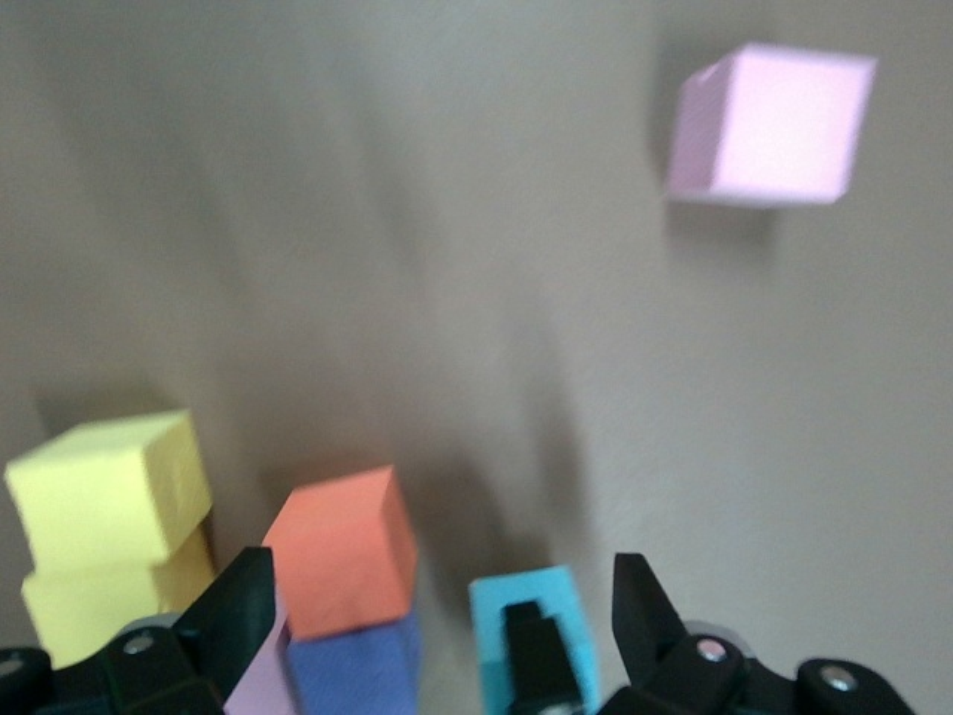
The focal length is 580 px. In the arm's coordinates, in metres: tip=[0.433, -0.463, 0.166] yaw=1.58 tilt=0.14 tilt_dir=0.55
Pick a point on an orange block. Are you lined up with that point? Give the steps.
Orange block: at (338, 536)
Where the gripper would land: (441, 410)
Gap right in the image ~ -0.050 m
Gap up in the image ~ -0.041 m
Image right, in the arm's axes = (cos(yaw), sin(yaw)) = (cos(1.58), sin(1.58)) = (-0.009, 1.000)
Image up, in the arm's axes = (-sin(yaw), cos(yaw)) = (-1.000, -0.009)
Move = gap right * image right + gap up * image up = -0.050 * (-0.009, 1.000) + (-0.041) * (-1.000, -0.009) = (0.041, -0.050) m
Target = tip + move = (0.433, -0.463) + (0.041, -0.050) = (0.474, -0.513) m
Distance to move = sqrt(0.041**2 + (-0.050)**2) = 0.065 m
Lined up (within 0.02 m)? 0.065 >= 0.02, so no
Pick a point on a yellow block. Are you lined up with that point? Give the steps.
Yellow block: at (113, 492)
Where the gripper would land: (441, 410)
Gap right in the image ~ -0.156 m
Gap up in the image ~ -0.018 m
Image right, in the arm's axes = (cos(yaw), sin(yaw)) = (cos(1.58), sin(1.58)) = (-0.009, 1.000)
Image up, in the arm's axes = (-sin(yaw), cos(yaw)) = (-1.000, -0.009)
Move = gap right * image right + gap up * image up = -0.156 * (-0.009, 1.000) + (-0.018) * (-1.000, -0.009) = (0.019, -0.156) m
Target = tip + move = (0.433, -0.463) + (0.019, -0.156) = (0.452, -0.619) m
Distance to move = sqrt(0.019**2 + (-0.156)**2) = 0.157 m
Lined up (within 0.02 m)? 0.157 >= 0.02, so no
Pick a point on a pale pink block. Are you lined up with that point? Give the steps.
Pale pink block: at (259, 693)
Where the gripper would land: (441, 410)
Gap right in the image ~ -0.094 m
Gap up in the image ~ -0.122 m
Image right, in the arm's axes = (cos(yaw), sin(yaw)) = (cos(1.58), sin(1.58)) = (-0.009, 1.000)
Image up, in the arm's axes = (-sin(yaw), cos(yaw)) = (-1.000, -0.009)
Move = gap right * image right + gap up * image up = -0.094 * (-0.009, 1.000) + (-0.122) * (-1.000, -0.009) = (0.123, -0.093) m
Target = tip + move = (0.433, -0.463) + (0.123, -0.093) = (0.556, -0.556) m
Distance to move = sqrt(0.123**2 + (-0.093)**2) = 0.154 m
Lined up (within 0.02 m)? 0.154 >= 0.02, so no
